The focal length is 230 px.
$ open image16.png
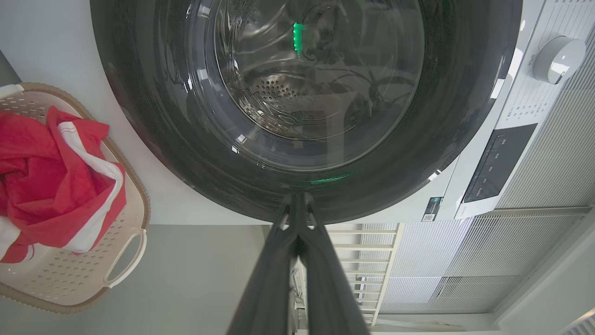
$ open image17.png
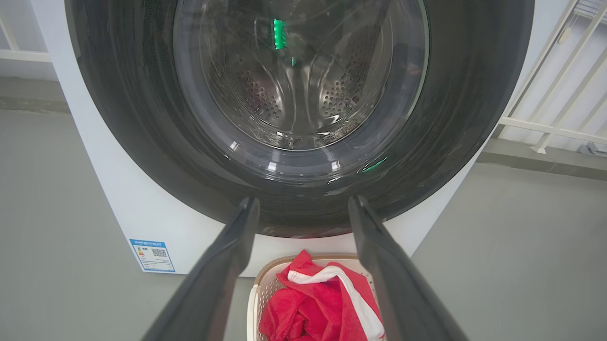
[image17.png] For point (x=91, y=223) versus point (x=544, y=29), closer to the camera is point (x=544, y=29).
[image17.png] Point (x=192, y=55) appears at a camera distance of 272 mm.
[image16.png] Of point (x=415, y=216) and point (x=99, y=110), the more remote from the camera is point (x=415, y=216).
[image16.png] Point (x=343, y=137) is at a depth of 348 mm.
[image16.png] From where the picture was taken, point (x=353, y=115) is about 337 mm away.
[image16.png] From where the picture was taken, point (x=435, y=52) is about 253 mm away.
